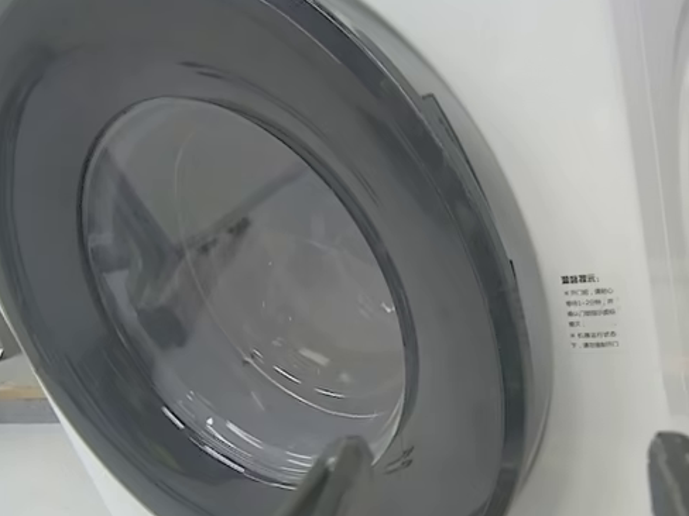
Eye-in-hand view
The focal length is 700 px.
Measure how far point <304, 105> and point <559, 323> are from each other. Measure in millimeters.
My estimate is 194 mm.
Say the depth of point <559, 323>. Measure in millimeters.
Looks like 398 mm.
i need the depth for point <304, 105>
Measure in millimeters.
423 mm from the camera.
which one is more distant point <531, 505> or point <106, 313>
Point <106, 313> sits farther back.
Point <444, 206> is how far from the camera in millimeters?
About 372 mm from the camera.
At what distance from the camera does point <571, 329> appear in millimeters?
It's roughly 395 mm from the lens.
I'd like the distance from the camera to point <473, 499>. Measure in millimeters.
Approximately 429 mm.
